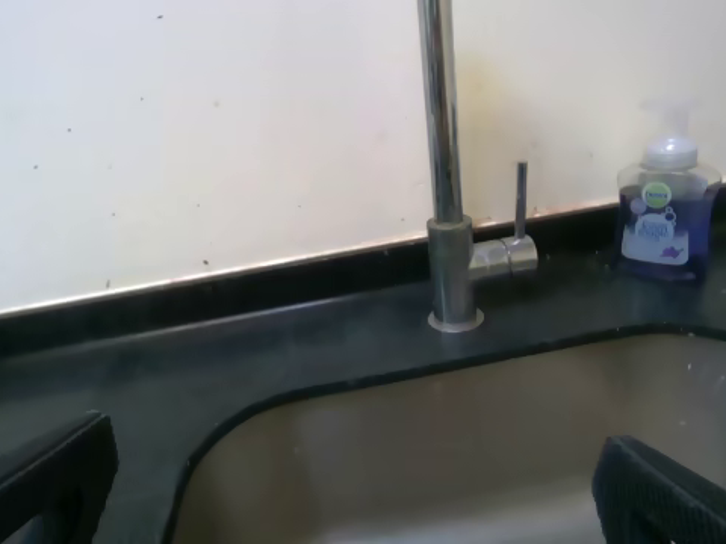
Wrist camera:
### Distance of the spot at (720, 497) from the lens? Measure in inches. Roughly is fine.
It's about 3 inches away.

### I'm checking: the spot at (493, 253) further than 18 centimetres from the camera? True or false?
true

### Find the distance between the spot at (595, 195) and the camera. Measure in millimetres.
About 487 millimetres from the camera.

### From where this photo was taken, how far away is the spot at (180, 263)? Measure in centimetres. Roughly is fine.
It's roughly 45 centimetres from the lens.

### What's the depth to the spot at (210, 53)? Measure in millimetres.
It's 393 millimetres away.

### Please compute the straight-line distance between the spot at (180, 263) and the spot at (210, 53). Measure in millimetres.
It comes to 183 millimetres.

